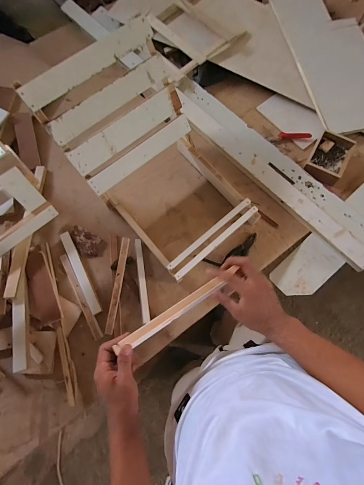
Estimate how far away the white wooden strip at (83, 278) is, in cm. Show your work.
Edges: (63, 233), (98, 313)
Actual size ≈ 24.0 cm
Size in pixels = √((98 - 63)² + (313 - 233)²) = 87 px
Focal length ≈ 250 px
Depth = focal length × actual size / size in pixels = 250 × 24.0 / 87 = 69.0 cm
